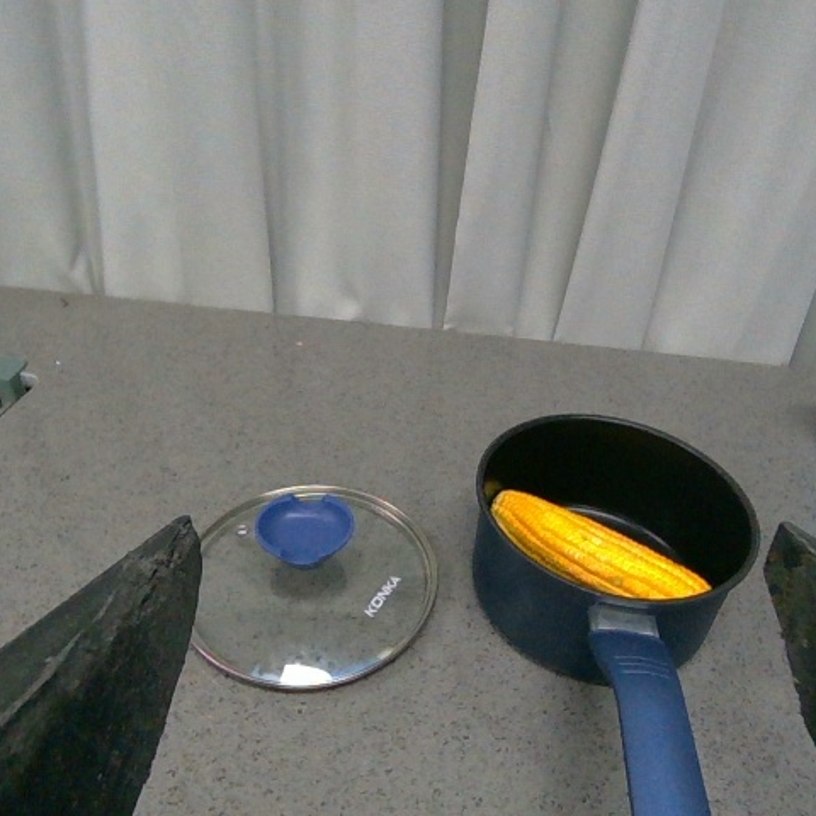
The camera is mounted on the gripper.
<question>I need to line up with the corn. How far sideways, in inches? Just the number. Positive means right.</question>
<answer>3.0</answer>
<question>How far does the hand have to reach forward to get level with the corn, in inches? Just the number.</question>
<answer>9.1</answer>
